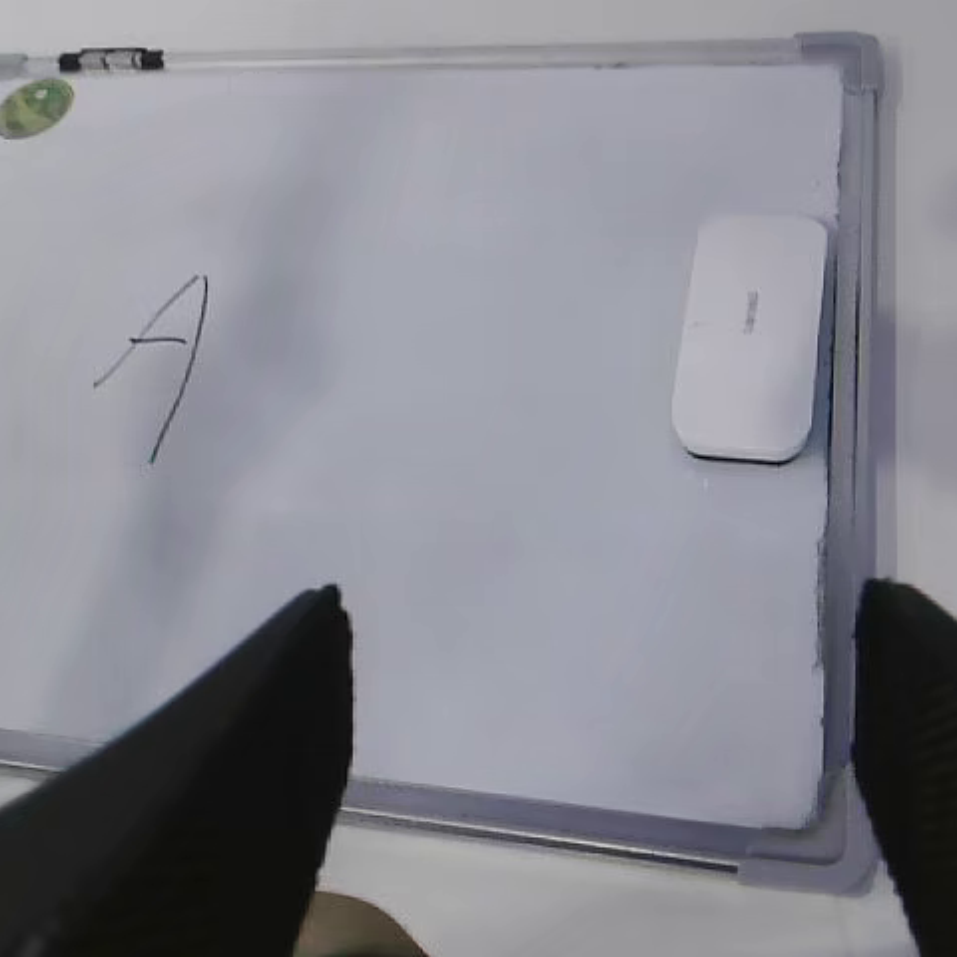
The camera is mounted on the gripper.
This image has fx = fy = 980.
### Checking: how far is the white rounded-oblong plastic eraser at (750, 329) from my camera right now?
44.7cm

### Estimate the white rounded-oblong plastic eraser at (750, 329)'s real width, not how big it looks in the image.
6.0cm

